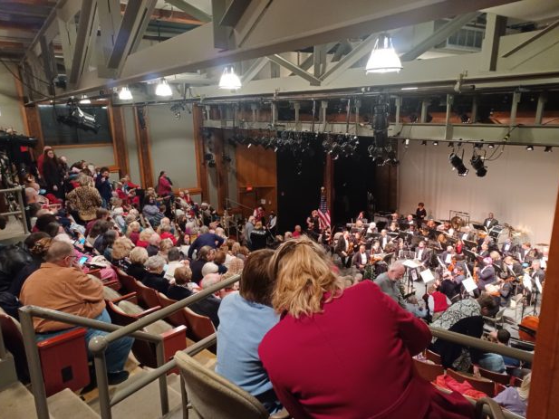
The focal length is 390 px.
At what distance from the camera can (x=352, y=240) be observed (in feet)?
30.1

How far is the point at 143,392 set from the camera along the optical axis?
2.57 meters

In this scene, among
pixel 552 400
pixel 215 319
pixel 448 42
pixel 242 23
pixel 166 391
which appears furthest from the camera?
pixel 448 42

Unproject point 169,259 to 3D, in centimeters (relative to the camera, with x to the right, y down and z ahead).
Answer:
(-156, 71, 554)

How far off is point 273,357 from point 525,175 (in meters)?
11.1

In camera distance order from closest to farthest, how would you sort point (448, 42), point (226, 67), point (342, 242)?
point (226, 67) → point (448, 42) → point (342, 242)

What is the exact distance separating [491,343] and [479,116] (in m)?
7.41

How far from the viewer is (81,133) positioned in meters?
11.0

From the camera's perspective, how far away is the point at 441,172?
1219 centimetres

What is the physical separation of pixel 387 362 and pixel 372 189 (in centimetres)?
1354

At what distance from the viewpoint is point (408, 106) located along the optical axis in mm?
8519

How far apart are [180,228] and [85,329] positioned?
6880mm

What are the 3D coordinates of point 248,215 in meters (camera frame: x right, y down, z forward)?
(-1.09, 0.22, 13.75)

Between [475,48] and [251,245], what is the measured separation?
6435 millimetres

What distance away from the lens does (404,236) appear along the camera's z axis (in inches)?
366

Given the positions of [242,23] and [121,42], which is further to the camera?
[121,42]

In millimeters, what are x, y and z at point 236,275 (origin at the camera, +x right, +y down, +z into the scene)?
(-236, 359, 2115)

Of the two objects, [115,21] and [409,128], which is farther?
[409,128]

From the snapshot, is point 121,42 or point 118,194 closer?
point 121,42

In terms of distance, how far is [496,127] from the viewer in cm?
579

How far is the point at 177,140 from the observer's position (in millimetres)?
12598

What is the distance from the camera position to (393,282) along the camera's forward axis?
5213 mm

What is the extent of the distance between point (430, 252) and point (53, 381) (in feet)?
24.3
